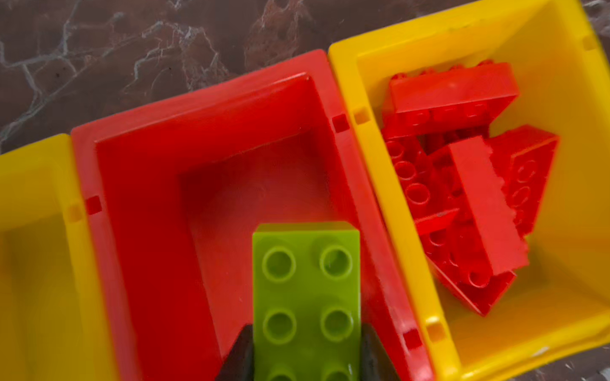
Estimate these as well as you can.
What is the distance between the camera and the empty red container located at (149, 172)? Round it. Tell me briefly.
Answer: 6 inches, roughly.
Is the spot at pixel (217, 38) or the yellow container located at (608, 190) the nearer one? Use a full sentence.
Answer: The yellow container located at (608, 190) is closer to the camera.
The lime green lego located at (306, 313) from the empty red container located at (149, 172), distance? Round it. Tell me briefly.
Answer: Somewhere around 5 inches.
The spot at pixel (117, 190) is less than 3 inches from camera, true? Return a boolean.
Answer: False
